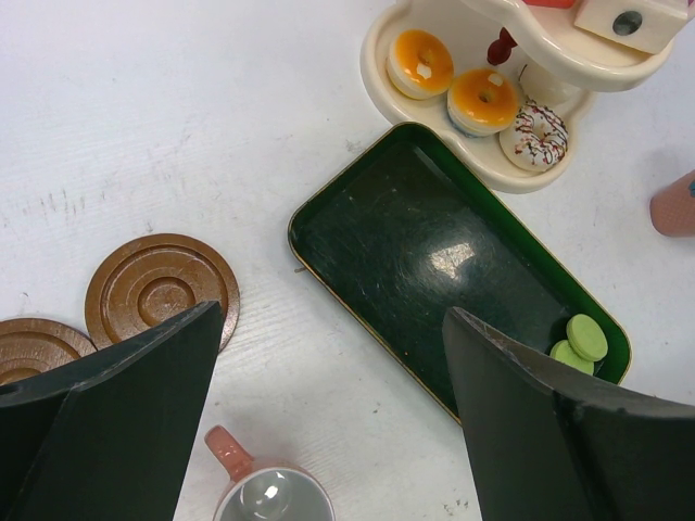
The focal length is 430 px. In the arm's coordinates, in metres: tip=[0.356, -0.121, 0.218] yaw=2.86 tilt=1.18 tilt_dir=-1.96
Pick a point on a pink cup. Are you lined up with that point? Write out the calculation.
Pink cup: pixel (268, 488)
Where the gripper would land if it went straight down: (274, 355)
Offset right in the picture ≈ -0.002 m
Offset up in the picture ≈ -0.089 m
Picture right, in the arm's axes = (cos(yaw), sin(yaw)) = (cos(2.86), sin(2.86)) = (-0.961, 0.278)
Picture up, in the arm's axes = (-sin(yaw), cos(yaw)) = (-0.278, -0.961)
Move = offset right * picture right + offset up * picture up = -0.002 * (-0.961, 0.278) + (-0.089) * (-0.278, -0.961) = (0.027, 0.085) m
Target = tip + move = (0.356, -0.121) + (0.027, 0.085) = (0.383, -0.036) m
Length of the move = sqrt(0.027^2 + 0.085^2) = 0.089 m
Lined up (within 0.02 m)? 0.089 >= 0.02, so no
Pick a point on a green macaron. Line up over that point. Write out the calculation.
Green macaron: pixel (588, 339)
Where the gripper would land if it went straight down: (274, 355)
Offset right in the picture ≈ 0.286 m
Offset up in the picture ≈ 0.021 m
Picture right, in the arm's axes = (cos(yaw), sin(yaw)) = (cos(2.86), sin(2.86)) = (-0.961, 0.278)
Picture up, in the arm's axes = (-sin(yaw), cos(yaw)) = (-0.278, -0.961)
Move = offset right * picture right + offset up * picture up = 0.286 * (-0.961, 0.278) + 0.021 * (-0.278, -0.961) = (-0.281, 0.059) m
Target = tip + move = (0.356, -0.121) + (-0.281, 0.059) = (0.075, -0.062) m
Length of the move = sqrt((-0.281)^2 + 0.059^2) = 0.287 m
Lined up to begin with (within 0.02 m)? 0.287 >= 0.02, so no
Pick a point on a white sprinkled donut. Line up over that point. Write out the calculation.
White sprinkled donut: pixel (534, 143)
Where the gripper would land if it went straight down: (274, 355)
Offset right in the picture ≈ 0.234 m
Offset up in the picture ≈ 0.205 m
Picture right, in the arm's axes = (cos(yaw), sin(yaw)) = (cos(2.86), sin(2.86)) = (-0.961, 0.278)
Picture up, in the arm's axes = (-sin(yaw), cos(yaw)) = (-0.278, -0.961)
Move = offset right * picture right + offset up * picture up = 0.234 * (-0.961, 0.278) + 0.205 * (-0.278, -0.961) = (-0.282, -0.132) m
Target = tip + move = (0.356, -0.121) + (-0.282, -0.132) = (0.074, -0.253) m
Length of the move = sqrt((-0.282)^2 + (-0.132)^2) = 0.311 m
Lined up to begin with (within 0.02 m)? 0.311 >= 0.02, so no
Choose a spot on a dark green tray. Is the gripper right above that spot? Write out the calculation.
Dark green tray: pixel (406, 238)
Where the gripper would land if it went straight down: (274, 355)
Offset right in the picture ≈ 0.113 m
Offset up in the picture ≈ 0.108 m
Picture right, in the arm's axes = (cos(yaw), sin(yaw)) = (cos(2.86), sin(2.86)) = (-0.961, 0.278)
Picture up, in the arm's axes = (-sin(yaw), cos(yaw)) = (-0.278, -0.961)
Move = offset right * picture right + offset up * picture up = 0.113 * (-0.961, 0.278) + 0.108 * (-0.278, -0.961) = (-0.139, -0.072) m
Target = tip + move = (0.356, -0.121) + (-0.139, -0.072) = (0.217, -0.193) m
Length of the move = sqrt((-0.139)^2 + (-0.072)^2) = 0.157 m
Lined up (within 0.02 m)? 0.157 >= 0.02, so no
